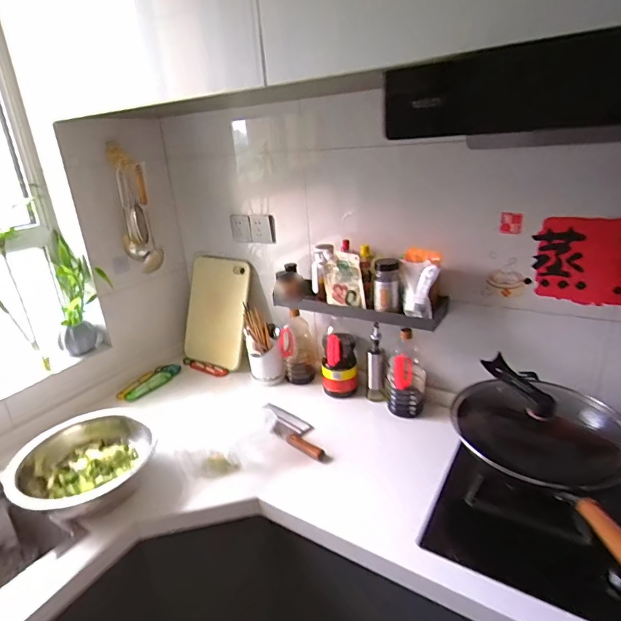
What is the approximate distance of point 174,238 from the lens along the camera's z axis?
5.416 ft

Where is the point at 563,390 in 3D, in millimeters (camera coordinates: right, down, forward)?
(562, 177, 939)

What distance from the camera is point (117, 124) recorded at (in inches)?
53.24

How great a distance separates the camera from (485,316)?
43.82 inches

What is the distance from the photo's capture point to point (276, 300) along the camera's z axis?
4.233ft

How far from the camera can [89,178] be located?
1335mm

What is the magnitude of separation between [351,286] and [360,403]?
0.362m

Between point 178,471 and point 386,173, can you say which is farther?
point 386,173

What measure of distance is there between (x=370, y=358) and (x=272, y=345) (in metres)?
0.329

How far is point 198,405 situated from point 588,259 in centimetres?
114.1

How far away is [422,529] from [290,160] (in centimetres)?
169.9

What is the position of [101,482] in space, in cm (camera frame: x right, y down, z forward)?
(-49.4, 40.6, 100.1)

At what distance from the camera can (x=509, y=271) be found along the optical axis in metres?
1.016

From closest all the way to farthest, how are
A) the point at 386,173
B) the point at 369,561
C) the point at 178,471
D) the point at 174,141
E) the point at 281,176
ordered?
the point at 369,561 → the point at 178,471 → the point at 174,141 → the point at 386,173 → the point at 281,176

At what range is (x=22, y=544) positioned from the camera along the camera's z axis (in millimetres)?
1096

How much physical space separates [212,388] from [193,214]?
0.716 m

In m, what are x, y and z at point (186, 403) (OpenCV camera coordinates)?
(-0.405, 0.304, 1.385)

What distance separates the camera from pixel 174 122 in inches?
58.65

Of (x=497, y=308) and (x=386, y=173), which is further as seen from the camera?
(x=386, y=173)

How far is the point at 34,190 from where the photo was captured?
1.283 metres

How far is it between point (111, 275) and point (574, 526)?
4.737 ft

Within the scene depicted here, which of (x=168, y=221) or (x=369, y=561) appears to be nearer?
(x=369, y=561)

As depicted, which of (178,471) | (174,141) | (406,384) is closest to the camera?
(178,471)
